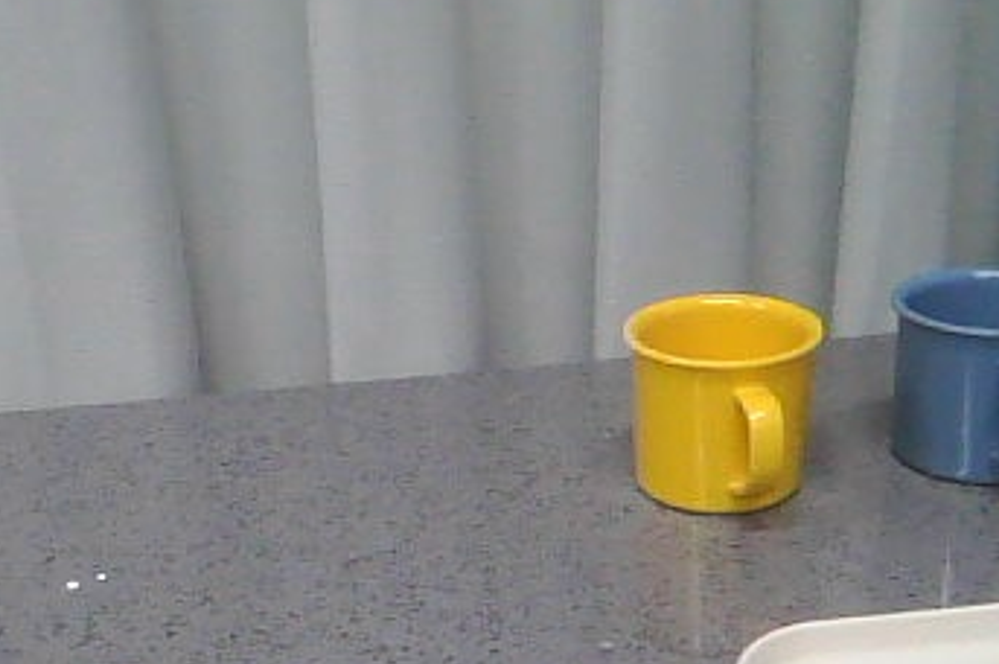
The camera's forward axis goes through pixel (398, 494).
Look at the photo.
Q: Assuming the axes x right, y down, z forward, what is the location of the yellow mug in cm relative to the camera?
A: [13.4, -2.0, 55.9]
